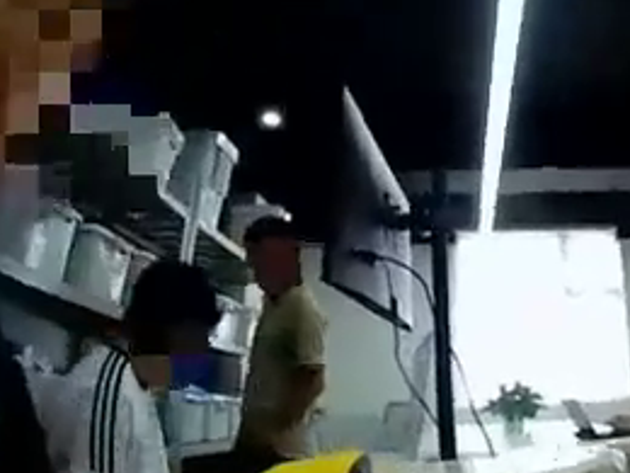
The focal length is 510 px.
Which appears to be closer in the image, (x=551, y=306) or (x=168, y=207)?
(x=168, y=207)

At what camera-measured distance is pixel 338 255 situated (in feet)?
2.651

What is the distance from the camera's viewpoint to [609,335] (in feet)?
12.777

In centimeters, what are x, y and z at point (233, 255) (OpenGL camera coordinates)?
(-49.6, -11.3, -305.8)

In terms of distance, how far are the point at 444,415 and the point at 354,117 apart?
58.7 centimetres

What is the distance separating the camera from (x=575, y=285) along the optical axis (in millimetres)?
4181

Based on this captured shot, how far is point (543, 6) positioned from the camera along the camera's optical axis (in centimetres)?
233.3

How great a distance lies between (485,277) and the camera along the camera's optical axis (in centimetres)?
446.6

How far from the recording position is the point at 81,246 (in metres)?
1.829

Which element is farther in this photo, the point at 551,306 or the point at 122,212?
the point at 551,306

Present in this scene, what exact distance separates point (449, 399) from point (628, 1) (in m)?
2.384

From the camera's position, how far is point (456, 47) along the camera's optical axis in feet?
9.022

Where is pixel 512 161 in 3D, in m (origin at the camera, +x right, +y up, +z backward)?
(1.590, 0.623, -3.911)

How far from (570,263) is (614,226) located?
2.355ft

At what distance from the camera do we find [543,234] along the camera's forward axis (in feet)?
15.455

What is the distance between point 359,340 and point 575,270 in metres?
2.090

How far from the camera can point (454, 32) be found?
2640mm

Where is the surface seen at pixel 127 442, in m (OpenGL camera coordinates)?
(-0.461, -0.442, -1.043)

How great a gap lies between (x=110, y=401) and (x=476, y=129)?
3.147 meters

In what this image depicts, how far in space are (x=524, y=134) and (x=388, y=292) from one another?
9.869 feet
